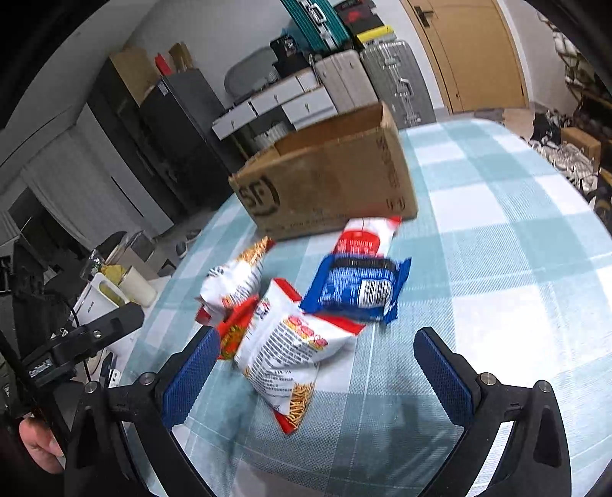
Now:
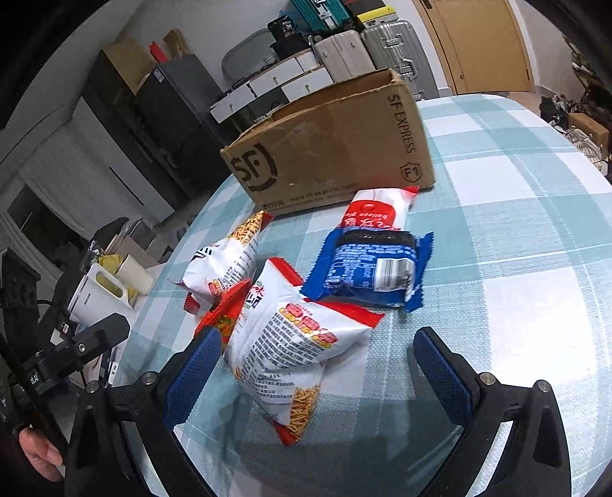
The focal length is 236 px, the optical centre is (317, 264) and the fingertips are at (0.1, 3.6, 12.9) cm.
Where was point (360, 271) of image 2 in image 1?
[347, 291]
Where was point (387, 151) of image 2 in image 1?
[375, 186]
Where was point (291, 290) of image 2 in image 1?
[292, 305]
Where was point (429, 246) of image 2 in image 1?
[407, 270]
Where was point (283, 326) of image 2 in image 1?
[286, 332]
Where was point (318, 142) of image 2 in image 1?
[315, 176]
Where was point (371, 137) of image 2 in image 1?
[361, 174]
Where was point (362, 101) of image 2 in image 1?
[353, 143]
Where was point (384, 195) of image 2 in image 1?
[372, 225]
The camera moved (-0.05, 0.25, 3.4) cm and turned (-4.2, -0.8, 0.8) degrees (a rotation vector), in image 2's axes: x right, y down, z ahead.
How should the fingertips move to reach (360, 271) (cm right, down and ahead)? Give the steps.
In image 1: (347, 291)
Lens distortion: small
Without the rotation = (347, 291) rotated by (4.2, 0.8, -0.8) degrees = (350, 273)
Shift in x = 350 - 360 = -10 px
Pixels from centre = 350 - 317 = 33 px
Depth = (focal length * move right - pixels from centre * move ahead) / shift = (236 * (-0.05) - 33 * 3.4) / (-10) = (-11.8 - 112.2) / (-10) = -124 / (-10) = 12.4 cm
Right of the camera = (x - centre x) * depth / focal length = (360 - 317) * 12.4 / 236 = 2.3 cm
Down from the camera = (y - centre y) * depth / focal length = (271 - 264) * 12.4 / 236 = 0.4 cm
From the fingertips = (right, down, depth) - fingertips = (2.3, 0.4, 12.4) - (0.1, 3.6, 12.9) = (2.2, -3.2, -0.5) cm
Would closing now pinch that exact spot? no
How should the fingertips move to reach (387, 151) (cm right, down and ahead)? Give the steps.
In image 1: (375, 186)
Lens distortion: too large to triangulate
Estimated depth ≈ 17.3 cm
Right of the camera ≈ 5.8 cm
Down from the camera ≈ -9.4 cm
From the fingertips = (right, down, depth) - fingertips = (5.8, -9.4, 17.3) - (0.1, 3.6, 12.9) = (5.7, -13.0, 4.4) cm
Would closing now pinch that exact spot? no
